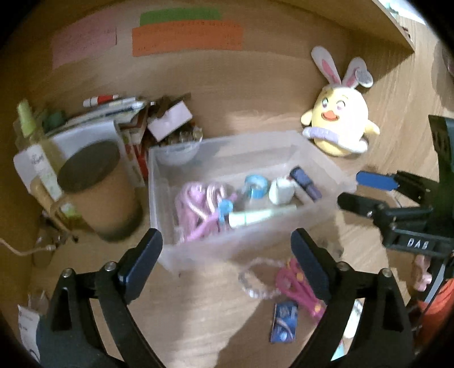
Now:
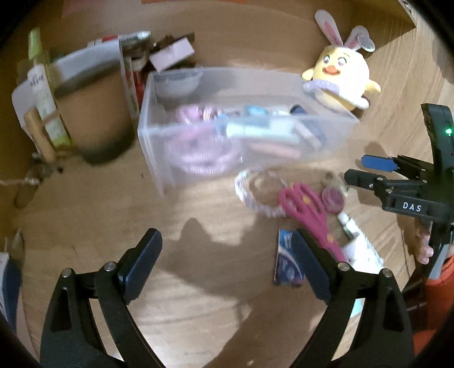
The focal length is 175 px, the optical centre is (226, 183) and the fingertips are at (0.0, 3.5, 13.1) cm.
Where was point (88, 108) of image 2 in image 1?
[96, 203]
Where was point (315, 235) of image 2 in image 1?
[303, 308]
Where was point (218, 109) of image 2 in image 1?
[221, 186]
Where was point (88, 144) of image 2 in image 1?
[101, 228]
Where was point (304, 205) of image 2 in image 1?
[297, 283]
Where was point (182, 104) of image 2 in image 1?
[185, 180]
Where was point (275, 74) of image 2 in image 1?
[273, 134]
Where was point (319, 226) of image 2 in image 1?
[308, 300]
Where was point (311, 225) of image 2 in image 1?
[302, 301]
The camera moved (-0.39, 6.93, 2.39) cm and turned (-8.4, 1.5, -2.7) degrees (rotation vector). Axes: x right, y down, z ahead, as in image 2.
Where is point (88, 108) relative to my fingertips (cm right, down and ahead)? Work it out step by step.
Same point in image 1: (96, 203)
Lens distortion: too large to triangulate
Depth by eye ≈ 12.4 cm
Right of the camera ≈ -14.2 cm
Down from the camera ≈ -7.7 cm
From the fingertips = (right, down, depth) − fingertips = (-14.2, -7.7, 12.4) − (0.0, 3.5, 13.1) = (-14.2, -11.2, -0.7) cm
Between the fingers? no
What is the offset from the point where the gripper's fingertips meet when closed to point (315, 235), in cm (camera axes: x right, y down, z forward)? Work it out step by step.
Same point in image 1: (303, 308)
Lens distortion: too large to triangulate
Depth by eye ≈ 13.2 cm
Right of the camera ≈ 7.6 cm
Down from the camera ≈ 4.5 cm
From the fingertips = (right, down, depth) − fingertips = (7.6, 4.5, 13.2) − (0.0, 3.5, 13.1) = (7.6, 1.0, 0.1) cm
Between the fingers? no
